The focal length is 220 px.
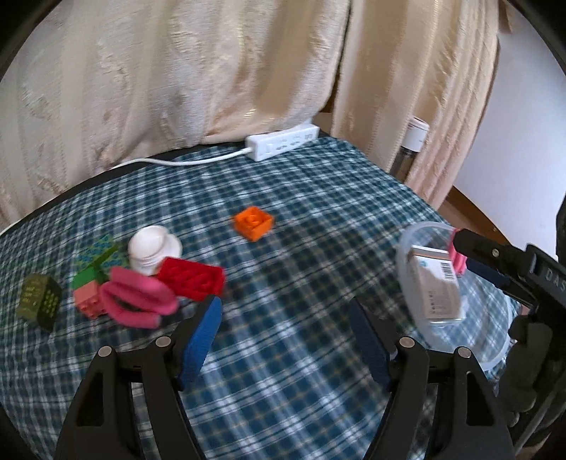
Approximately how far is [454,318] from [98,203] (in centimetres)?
53.1

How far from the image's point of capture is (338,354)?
173 mm

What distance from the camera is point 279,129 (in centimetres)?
37.9

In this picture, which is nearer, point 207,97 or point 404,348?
point 404,348

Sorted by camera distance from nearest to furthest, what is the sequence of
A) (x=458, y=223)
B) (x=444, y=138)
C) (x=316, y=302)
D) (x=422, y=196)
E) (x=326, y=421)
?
(x=326, y=421), (x=316, y=302), (x=444, y=138), (x=422, y=196), (x=458, y=223)

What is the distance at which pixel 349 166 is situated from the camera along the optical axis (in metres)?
0.411

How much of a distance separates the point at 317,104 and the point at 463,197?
2462mm

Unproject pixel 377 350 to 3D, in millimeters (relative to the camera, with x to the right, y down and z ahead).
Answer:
(37, 43, 72)

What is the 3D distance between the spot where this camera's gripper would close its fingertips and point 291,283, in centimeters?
9.0

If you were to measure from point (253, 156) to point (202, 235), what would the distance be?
0.200 m

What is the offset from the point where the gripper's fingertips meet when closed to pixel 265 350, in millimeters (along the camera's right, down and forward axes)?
(-15, 61, 41)

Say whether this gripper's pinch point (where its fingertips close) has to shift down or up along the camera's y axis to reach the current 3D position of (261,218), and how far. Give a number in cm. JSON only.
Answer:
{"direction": "up", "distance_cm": 5.9}

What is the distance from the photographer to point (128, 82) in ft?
0.754

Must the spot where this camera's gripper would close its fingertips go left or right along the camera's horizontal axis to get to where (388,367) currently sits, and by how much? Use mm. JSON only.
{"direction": "right", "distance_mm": 38}

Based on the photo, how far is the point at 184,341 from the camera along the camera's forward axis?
0.239ft

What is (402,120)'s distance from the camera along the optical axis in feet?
1.461

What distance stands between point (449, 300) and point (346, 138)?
0.529 metres

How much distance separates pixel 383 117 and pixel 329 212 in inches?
15.11

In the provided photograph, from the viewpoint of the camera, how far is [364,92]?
45.8cm

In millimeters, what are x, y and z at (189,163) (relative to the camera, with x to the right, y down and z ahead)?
(-163, -132, 339)

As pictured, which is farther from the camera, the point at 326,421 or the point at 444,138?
the point at 444,138

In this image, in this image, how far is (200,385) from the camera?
0.140 metres

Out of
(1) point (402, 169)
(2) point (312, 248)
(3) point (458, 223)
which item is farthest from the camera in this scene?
(3) point (458, 223)

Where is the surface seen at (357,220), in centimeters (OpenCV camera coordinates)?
(10.5, -2.6, 29.6)

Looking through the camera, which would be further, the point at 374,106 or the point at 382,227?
the point at 374,106

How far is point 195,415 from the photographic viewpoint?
0.121 metres

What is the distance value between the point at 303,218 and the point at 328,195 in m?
0.076
